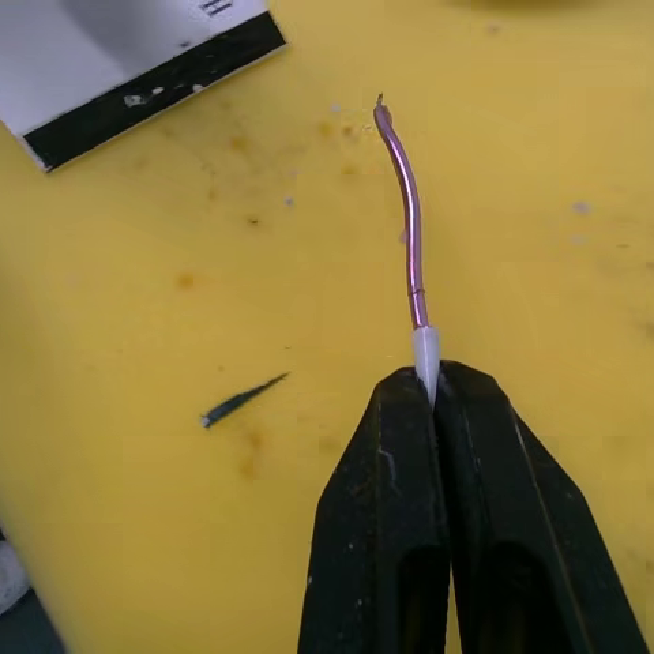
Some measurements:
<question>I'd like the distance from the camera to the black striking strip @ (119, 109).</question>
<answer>15.2 centimeters</answer>
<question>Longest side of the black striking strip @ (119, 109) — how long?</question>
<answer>8.2 centimeters</answer>
